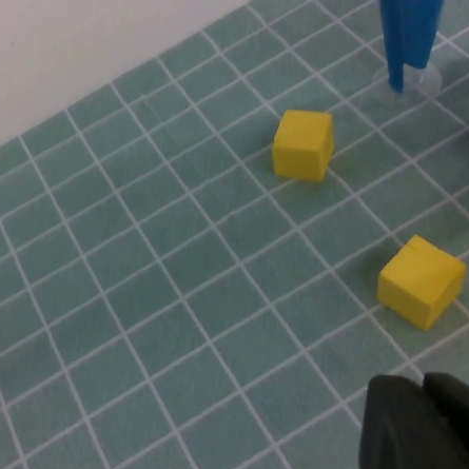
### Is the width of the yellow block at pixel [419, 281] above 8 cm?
no

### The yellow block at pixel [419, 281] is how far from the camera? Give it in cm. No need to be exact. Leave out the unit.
38

